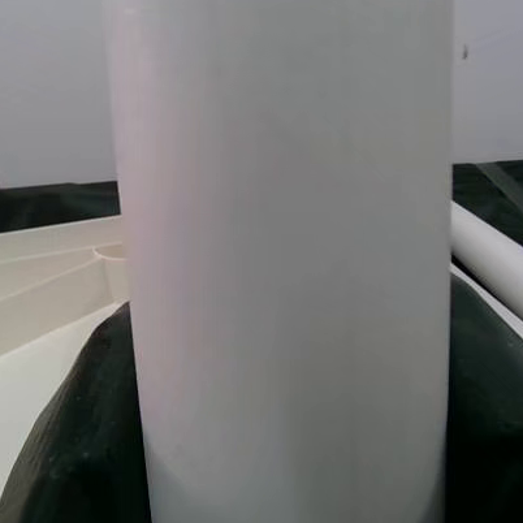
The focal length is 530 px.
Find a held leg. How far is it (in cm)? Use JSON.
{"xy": [284, 268], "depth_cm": 5.4}
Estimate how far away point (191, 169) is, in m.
0.06
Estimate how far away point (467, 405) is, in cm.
5.8
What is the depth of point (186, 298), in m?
0.06
